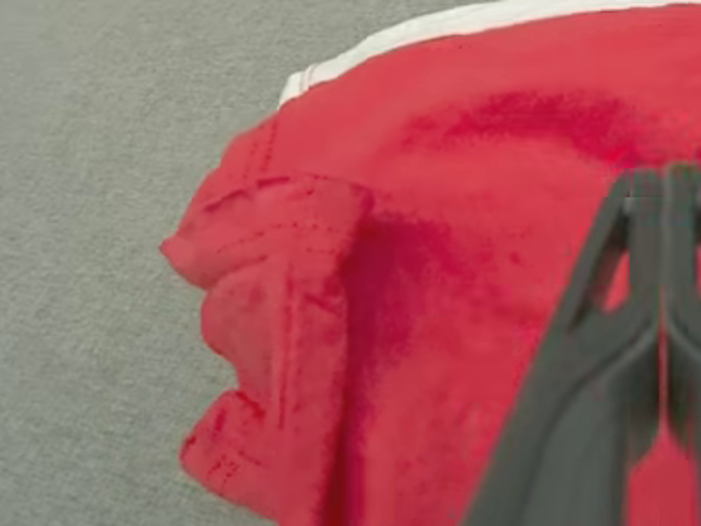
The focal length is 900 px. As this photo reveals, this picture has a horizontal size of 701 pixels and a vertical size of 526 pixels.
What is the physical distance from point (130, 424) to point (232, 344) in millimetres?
94

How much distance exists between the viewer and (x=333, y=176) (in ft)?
0.740

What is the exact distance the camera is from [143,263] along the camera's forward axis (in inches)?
13.25

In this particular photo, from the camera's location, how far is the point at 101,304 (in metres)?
0.338

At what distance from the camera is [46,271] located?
36.6 cm

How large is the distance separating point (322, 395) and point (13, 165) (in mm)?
277

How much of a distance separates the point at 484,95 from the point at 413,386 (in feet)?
0.222

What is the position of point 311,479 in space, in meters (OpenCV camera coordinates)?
(-0.006, 0.040, 0.184)

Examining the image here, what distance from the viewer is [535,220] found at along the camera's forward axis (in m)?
0.192

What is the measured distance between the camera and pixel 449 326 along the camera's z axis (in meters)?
0.193

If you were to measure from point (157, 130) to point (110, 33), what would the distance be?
101 mm

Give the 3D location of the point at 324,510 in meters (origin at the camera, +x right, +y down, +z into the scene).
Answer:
(-0.003, 0.045, 0.184)

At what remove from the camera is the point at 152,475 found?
0.931 ft

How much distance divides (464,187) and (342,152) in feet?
0.129

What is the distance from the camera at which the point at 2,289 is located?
1.230 feet

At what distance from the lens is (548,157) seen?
0.196m

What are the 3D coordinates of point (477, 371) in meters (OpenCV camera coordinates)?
(0.025, 0.022, 0.186)
